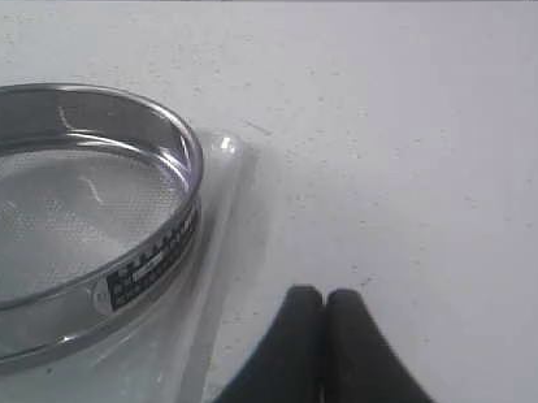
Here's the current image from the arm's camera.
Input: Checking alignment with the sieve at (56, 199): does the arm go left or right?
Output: Left!
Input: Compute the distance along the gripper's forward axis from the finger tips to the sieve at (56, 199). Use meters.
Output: 0.295 meters or so.
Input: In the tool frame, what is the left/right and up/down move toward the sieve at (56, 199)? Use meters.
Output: It's 0.175 meters left and 0.102 meters down in the gripper's frame.
